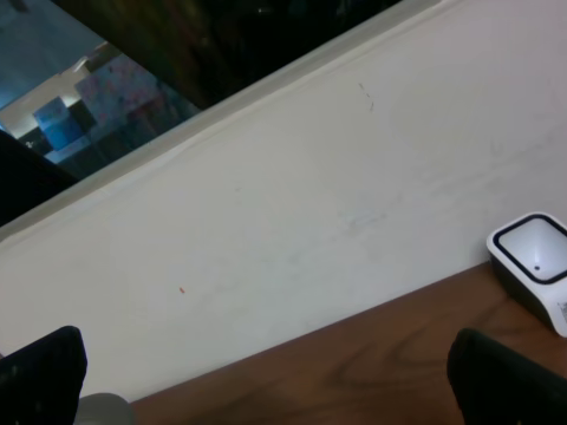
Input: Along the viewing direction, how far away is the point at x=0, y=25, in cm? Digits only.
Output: 44.7
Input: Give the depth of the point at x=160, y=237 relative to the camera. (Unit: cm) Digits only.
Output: 53.7
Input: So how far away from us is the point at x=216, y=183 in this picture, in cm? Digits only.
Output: 50.5
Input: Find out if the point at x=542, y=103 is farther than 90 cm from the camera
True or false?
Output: False.
